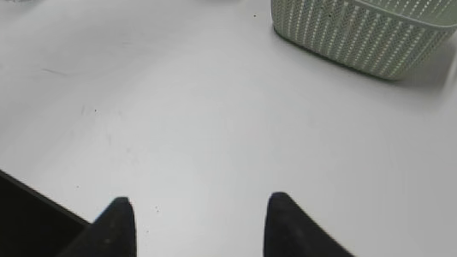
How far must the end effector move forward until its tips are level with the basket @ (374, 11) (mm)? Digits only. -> 318
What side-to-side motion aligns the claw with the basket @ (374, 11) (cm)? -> right 17.1
